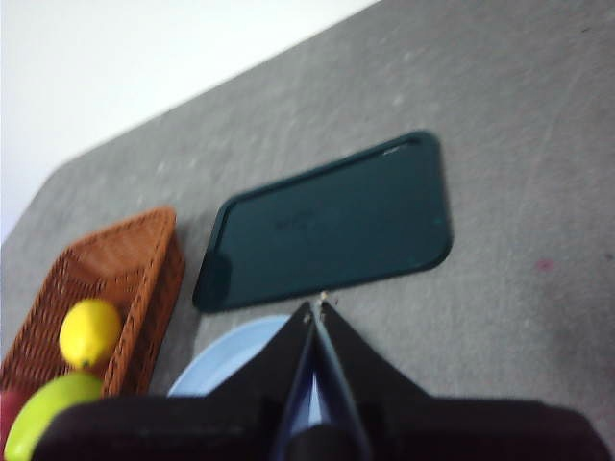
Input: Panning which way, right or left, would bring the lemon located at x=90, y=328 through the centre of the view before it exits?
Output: Left.
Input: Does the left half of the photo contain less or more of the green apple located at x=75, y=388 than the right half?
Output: More.
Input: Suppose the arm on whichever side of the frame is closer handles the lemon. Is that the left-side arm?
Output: Yes.
